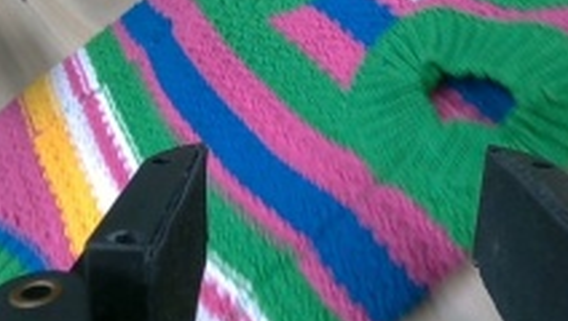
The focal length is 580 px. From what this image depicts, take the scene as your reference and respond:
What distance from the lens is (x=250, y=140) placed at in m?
0.179

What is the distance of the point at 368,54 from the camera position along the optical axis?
0.582 feet

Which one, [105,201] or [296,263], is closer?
[296,263]

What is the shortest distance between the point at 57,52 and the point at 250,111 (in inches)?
4.44

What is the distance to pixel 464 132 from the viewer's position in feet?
0.498

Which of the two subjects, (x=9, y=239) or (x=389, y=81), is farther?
(x=9, y=239)

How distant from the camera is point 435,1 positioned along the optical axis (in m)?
0.174

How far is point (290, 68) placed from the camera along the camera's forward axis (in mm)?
188

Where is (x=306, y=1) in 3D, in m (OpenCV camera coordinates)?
(0.008, -0.055, 0.197)

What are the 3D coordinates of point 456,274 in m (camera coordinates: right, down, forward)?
(0.043, 0.028, 0.147)

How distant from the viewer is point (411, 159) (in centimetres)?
15.4

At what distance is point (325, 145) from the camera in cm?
16.7

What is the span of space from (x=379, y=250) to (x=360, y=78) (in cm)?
5.5

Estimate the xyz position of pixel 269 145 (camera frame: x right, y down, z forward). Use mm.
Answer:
(-4, -5, 176)

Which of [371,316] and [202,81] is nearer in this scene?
[371,316]

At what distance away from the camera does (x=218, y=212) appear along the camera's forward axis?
0.170 m

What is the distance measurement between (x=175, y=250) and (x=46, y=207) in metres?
0.136

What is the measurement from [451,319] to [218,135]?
88mm

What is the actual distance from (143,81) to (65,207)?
0.051m

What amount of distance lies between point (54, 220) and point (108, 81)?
55mm

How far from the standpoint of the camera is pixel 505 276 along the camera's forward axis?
0.303 feet

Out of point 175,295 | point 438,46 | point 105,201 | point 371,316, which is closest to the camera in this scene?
point 175,295

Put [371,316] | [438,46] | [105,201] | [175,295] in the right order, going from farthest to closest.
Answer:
[105,201]
[438,46]
[371,316]
[175,295]
